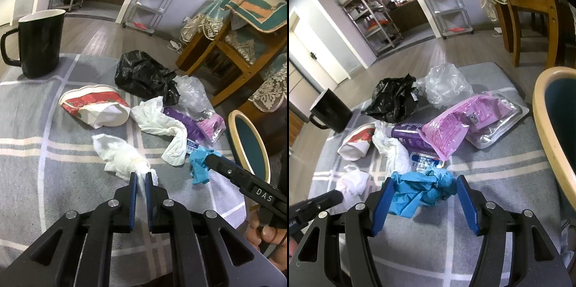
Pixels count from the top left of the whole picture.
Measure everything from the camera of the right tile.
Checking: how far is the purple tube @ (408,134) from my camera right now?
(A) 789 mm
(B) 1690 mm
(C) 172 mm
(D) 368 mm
C
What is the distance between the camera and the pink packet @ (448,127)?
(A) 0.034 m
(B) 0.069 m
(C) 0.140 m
C
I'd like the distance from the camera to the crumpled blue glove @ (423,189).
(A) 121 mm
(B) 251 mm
A
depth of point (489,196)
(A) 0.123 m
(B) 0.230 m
A
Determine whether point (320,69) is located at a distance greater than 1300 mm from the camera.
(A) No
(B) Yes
B
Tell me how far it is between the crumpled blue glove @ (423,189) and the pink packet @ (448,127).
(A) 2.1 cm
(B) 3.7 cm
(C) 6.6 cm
C
